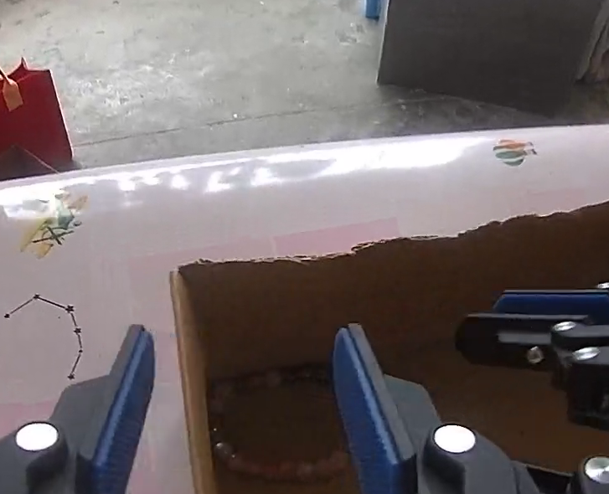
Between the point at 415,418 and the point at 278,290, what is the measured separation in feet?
0.43

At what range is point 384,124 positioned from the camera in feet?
3.92

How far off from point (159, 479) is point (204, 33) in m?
1.43

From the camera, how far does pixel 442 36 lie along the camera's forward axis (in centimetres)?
116.8

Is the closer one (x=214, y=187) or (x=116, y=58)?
(x=214, y=187)

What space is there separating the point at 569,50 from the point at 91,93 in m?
1.26

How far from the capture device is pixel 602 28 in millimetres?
1278

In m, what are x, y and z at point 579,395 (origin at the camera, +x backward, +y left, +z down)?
(-0.149, -0.092, 0.049)

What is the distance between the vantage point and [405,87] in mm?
1307

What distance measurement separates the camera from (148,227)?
0.35 metres

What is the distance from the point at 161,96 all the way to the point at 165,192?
948mm

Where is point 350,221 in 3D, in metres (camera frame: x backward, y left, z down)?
(-0.365, -0.033, -0.018)

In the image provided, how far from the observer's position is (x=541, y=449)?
0.872ft

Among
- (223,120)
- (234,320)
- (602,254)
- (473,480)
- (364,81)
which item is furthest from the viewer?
(364,81)

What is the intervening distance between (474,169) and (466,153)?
0.066 feet

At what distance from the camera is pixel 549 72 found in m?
1.21

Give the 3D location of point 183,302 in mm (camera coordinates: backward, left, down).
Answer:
(-193, 46, 22)

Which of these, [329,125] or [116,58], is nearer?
[329,125]

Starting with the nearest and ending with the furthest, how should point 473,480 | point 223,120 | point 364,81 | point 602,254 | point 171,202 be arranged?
point 473,480, point 602,254, point 171,202, point 223,120, point 364,81

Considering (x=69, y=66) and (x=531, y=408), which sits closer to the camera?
(x=531, y=408)

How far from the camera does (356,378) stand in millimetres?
100

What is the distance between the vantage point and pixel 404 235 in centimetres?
36.1

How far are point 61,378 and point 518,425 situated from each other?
27.0 centimetres
